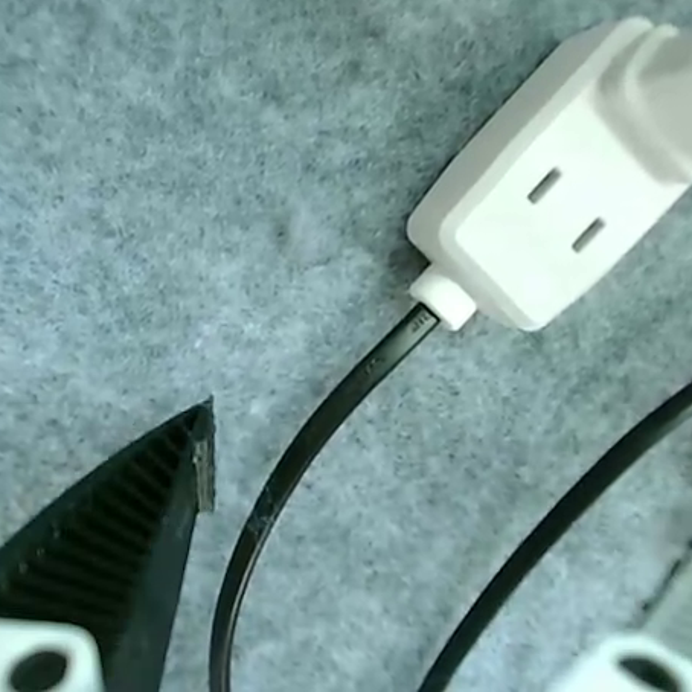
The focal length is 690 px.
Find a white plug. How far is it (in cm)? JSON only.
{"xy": [628, 116], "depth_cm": 10.6}
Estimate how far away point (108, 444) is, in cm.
13.1
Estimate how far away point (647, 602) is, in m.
0.159
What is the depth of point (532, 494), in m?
0.147
